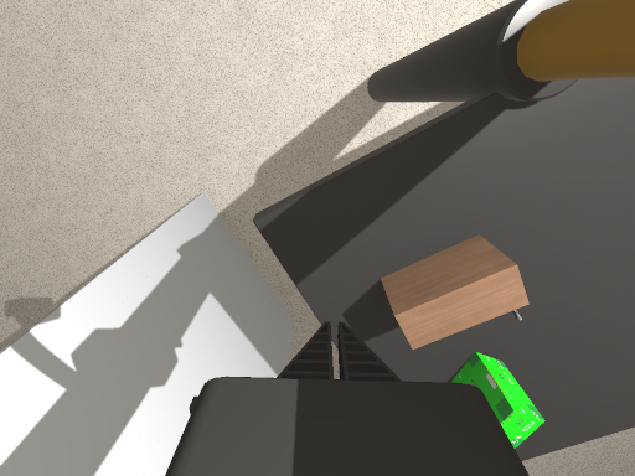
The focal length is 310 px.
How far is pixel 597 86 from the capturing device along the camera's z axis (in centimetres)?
29.9

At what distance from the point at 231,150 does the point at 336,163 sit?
34.7cm

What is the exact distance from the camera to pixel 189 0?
0.843 m

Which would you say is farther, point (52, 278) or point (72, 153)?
point (52, 278)

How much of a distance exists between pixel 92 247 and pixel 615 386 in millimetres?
1462

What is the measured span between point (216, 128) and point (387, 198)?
0.808m

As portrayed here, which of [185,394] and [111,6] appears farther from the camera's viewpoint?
[111,6]

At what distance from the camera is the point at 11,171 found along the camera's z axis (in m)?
1.026

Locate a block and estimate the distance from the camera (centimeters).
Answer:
[454,290], 30.5 centimeters

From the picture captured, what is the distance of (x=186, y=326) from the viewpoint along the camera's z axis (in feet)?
2.258

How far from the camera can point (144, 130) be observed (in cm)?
97.7

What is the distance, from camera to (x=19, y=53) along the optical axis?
890 mm

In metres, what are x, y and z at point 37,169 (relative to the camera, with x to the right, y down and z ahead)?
(-0.929, -0.229, 1.023)

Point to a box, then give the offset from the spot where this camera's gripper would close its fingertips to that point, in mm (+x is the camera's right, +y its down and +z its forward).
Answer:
(502, 396), offset (213, 139, 196)

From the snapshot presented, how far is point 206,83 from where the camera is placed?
925mm

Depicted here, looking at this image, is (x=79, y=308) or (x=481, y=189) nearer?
(x=481, y=189)

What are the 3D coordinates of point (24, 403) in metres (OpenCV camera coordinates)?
(-0.356, 0.201, 0.374)

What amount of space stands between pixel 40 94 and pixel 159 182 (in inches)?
16.02

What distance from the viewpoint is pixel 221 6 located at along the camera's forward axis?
84.9cm
